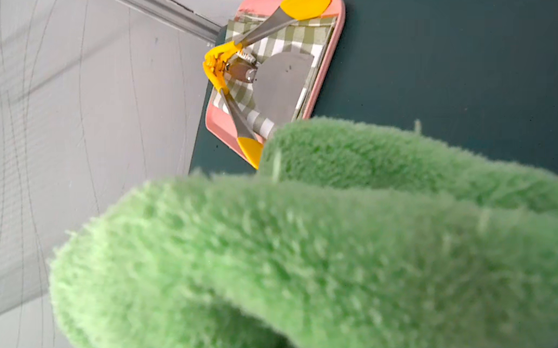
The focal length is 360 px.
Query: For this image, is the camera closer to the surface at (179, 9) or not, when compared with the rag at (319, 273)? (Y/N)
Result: N
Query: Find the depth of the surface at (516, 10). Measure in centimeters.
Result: 27.7 cm.
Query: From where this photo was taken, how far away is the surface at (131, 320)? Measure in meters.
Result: Somewhere near 0.060 m.
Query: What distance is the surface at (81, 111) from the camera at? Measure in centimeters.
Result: I'd say 67.4 cm.
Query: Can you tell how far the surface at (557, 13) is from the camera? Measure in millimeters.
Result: 252 mm from the camera.
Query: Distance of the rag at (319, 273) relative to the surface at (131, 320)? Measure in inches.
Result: 1.3 in or so.
